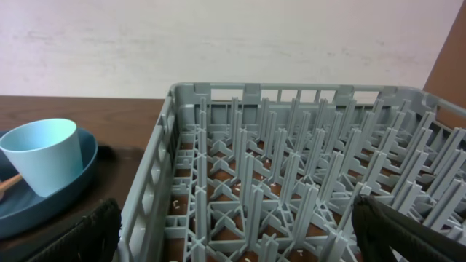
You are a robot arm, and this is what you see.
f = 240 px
The left-right offset of the light blue cup near [30, 142] with respect to the end effector is 257 mm left.
Measured along the approach axis, the fingertips are short of the light blue cup near [30, 142] by 190 mm.
